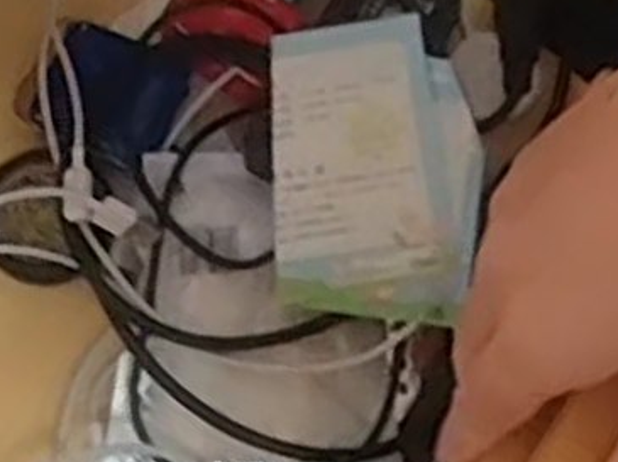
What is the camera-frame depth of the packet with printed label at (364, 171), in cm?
47.5
